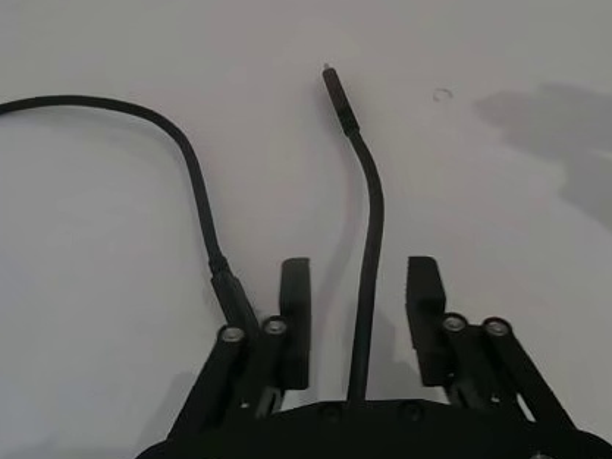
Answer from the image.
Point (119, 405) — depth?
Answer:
~17.4 centimetres
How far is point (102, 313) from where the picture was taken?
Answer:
~19.6 centimetres
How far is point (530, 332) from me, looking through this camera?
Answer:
~16.8 centimetres
